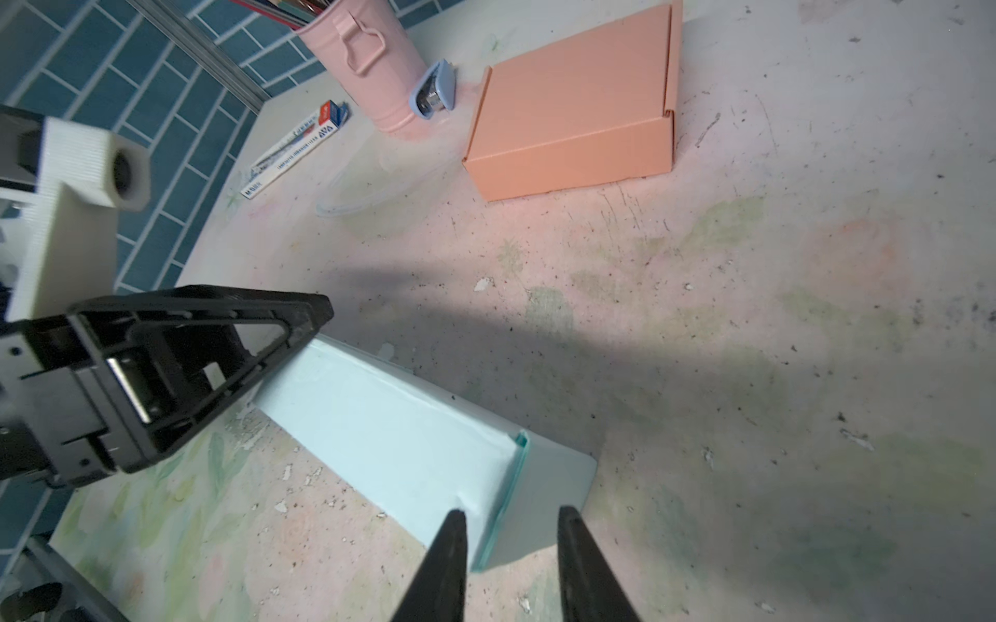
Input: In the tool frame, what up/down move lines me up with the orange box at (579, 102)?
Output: Up: 10.7 cm
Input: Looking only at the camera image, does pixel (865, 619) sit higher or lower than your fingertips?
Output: Lower
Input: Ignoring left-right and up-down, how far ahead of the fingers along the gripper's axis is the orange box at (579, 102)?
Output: 22.0 cm
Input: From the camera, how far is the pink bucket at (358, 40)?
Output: 34.4 cm
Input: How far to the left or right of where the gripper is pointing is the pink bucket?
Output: Left: 14.1 cm
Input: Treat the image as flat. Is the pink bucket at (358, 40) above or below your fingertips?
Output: Above
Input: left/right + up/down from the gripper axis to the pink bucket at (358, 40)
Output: Left: 14.1 cm, up: 16.7 cm
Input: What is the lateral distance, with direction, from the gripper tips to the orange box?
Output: Right: 5.4 cm
